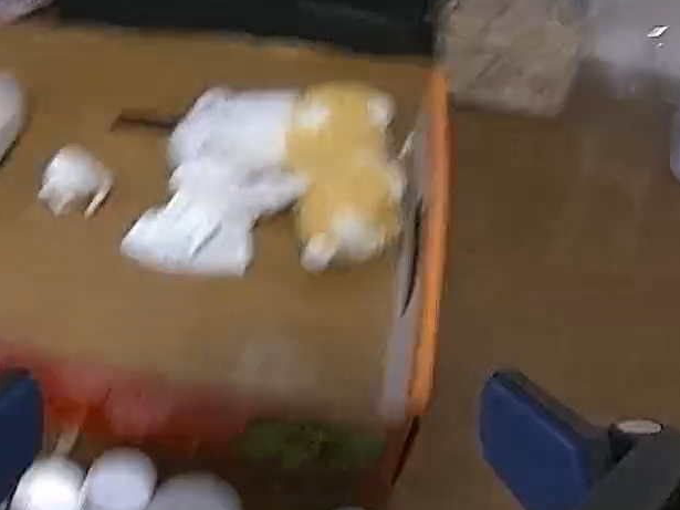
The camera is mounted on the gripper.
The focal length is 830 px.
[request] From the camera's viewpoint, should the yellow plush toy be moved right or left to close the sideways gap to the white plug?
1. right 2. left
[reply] 2. left
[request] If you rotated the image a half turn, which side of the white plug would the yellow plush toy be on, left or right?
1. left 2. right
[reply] 1. left
